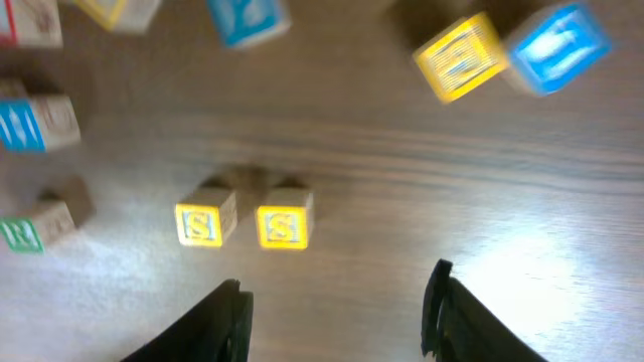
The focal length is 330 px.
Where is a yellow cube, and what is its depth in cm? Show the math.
Position in the image: (461, 58)
Edges: (446, 30), (479, 84)
Size in the image = sqrt((479 - 446)^2 + (84 - 30)^2) = 63 px
Actual size ≈ 3.2 cm
Distance = focal length * actual size / size in the image = 330 * 3.2 / 63 = 16.8 cm
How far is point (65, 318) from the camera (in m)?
0.318
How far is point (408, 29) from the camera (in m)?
0.187
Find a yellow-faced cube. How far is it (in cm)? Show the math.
Position in the image: (206, 211)
Edges: (175, 217), (236, 217)
Size in the image = 236 - 175 = 61 px
Actual size ≈ 4.2 cm
Distance = focal length * actual size / size in the image = 330 * 4.2 / 61 = 22.7 cm
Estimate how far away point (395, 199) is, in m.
0.227
